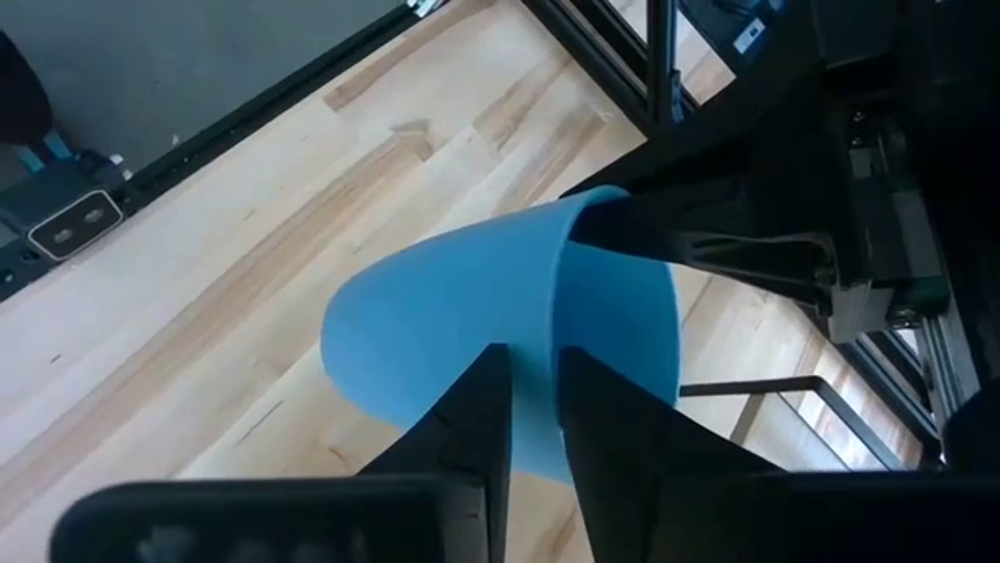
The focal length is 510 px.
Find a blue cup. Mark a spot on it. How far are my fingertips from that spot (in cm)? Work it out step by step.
Where the fingertips would meet: pixel (547, 366), depth ≈ 10.9 cm
Blue cup: pixel (502, 283), depth ≈ 11.5 cm
Forward = object depth - fingertip depth = 11.5 - 10.9 = 0.6 cm
Right of the fingertips ≈ -1.0 cm
Down from the fingertips ≈ -1.8 cm
Total distance = √(forward² + right² + down²) = √(0.6² + (-1.0)² + (-1.8)²) = 2.1 cm
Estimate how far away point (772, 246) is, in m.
0.128
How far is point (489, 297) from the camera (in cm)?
11.6
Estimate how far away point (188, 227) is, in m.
0.337
